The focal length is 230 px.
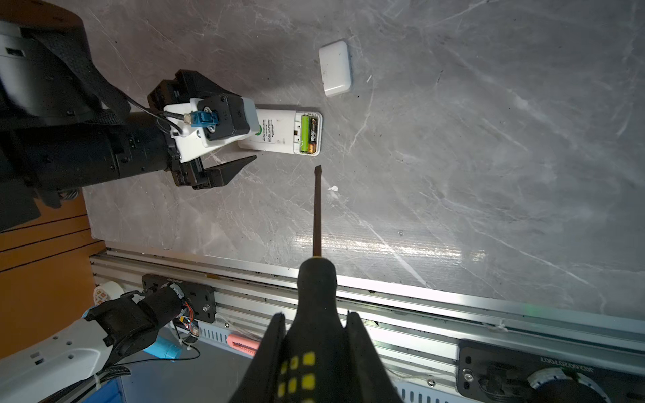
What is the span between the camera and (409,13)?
0.818 feet

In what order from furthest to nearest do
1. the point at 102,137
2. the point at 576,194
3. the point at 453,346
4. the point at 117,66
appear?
the point at 117,66, the point at 453,346, the point at 576,194, the point at 102,137

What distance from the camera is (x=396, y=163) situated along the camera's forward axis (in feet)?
0.919

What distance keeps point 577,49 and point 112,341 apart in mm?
643

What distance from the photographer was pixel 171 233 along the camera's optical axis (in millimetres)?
455

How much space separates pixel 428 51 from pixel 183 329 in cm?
64.2

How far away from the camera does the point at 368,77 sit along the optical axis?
275mm

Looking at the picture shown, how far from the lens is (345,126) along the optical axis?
0.969ft

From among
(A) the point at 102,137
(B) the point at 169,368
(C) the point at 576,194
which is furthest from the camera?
(B) the point at 169,368

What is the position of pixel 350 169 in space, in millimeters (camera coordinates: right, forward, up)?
(47, 302, 33)

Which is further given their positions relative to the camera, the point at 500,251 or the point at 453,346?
the point at 453,346

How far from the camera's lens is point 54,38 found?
0.461 feet

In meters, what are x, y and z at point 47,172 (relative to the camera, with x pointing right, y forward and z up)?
(-0.204, 0.173, 0.016)

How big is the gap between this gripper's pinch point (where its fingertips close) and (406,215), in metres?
0.226

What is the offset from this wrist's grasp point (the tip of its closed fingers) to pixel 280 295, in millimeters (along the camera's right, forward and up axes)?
(-58, 290, -108)

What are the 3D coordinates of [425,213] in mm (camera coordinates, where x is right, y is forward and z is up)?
(136, 277, -20)

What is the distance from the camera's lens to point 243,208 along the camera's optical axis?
378mm

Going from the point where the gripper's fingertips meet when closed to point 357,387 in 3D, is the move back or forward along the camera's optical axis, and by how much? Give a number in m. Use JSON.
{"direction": "back", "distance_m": 0.031}

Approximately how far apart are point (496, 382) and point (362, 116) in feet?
1.157

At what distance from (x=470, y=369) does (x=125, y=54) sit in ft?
2.378

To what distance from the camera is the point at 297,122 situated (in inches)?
11.91

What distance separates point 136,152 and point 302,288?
0.709 ft

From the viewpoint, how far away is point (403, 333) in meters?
0.316

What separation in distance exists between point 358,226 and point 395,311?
124 mm

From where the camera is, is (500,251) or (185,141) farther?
(500,251)

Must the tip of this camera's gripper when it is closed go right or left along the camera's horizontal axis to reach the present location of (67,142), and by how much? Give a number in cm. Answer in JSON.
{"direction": "left", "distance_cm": 19.4}

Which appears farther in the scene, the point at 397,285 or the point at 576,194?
the point at 397,285
